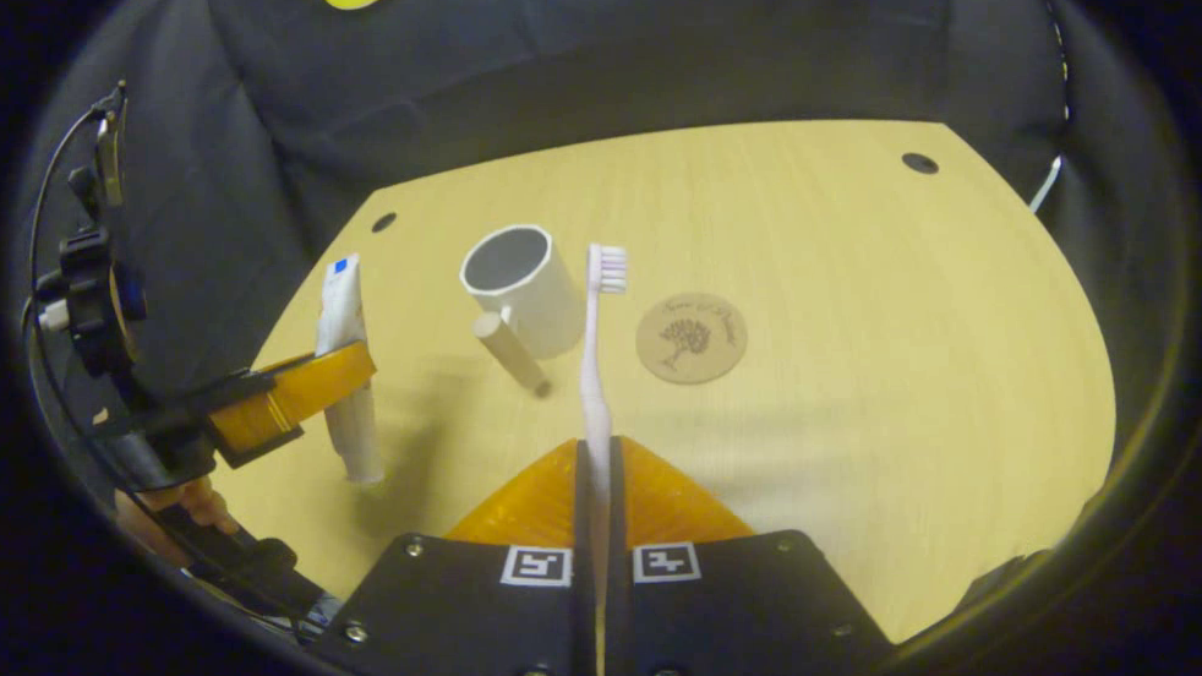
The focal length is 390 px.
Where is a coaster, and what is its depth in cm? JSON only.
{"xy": [690, 339], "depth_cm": 30.1}
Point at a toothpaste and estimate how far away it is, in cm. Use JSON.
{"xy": [348, 415], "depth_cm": 19.5}
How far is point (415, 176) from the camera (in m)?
0.743
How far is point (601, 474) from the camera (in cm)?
12.0
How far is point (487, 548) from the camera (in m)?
0.066
